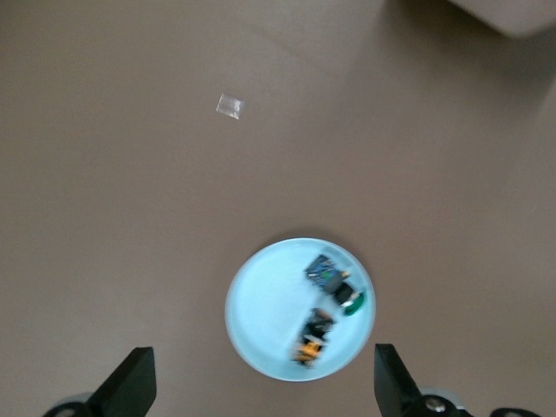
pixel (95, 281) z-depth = 46 centimeters
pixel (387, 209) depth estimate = 48 centimeters
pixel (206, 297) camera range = 47 centimeters
